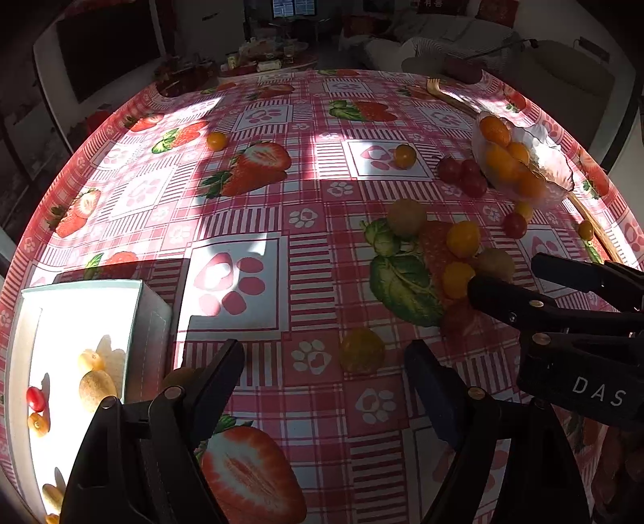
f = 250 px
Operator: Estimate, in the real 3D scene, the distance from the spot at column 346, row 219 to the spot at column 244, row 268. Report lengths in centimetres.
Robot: 7.5 cm
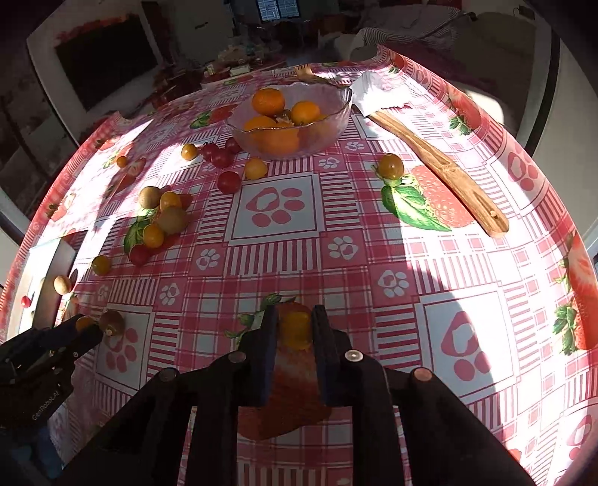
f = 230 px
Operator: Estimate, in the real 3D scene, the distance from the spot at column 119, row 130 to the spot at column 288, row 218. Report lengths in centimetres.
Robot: 68.3 cm
